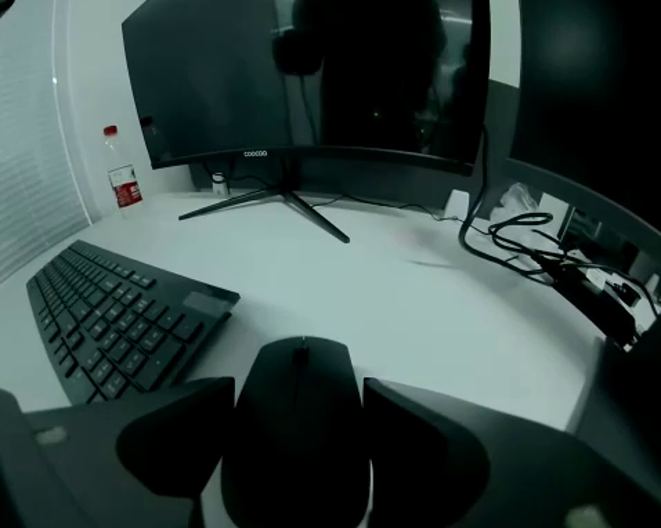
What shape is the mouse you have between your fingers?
It is a rounded, elongated oval.
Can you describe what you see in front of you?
I see a white desk with a black keyboard on the left, a black mouse between my gripper's fingers, and a dark monitor on a stand at the back. A plastic bottle stands near the wall on the left, and black cables and part of another screen are on the right.
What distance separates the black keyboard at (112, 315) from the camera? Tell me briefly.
About 113 millimeters from the camera.
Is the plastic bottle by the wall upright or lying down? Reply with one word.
Upright
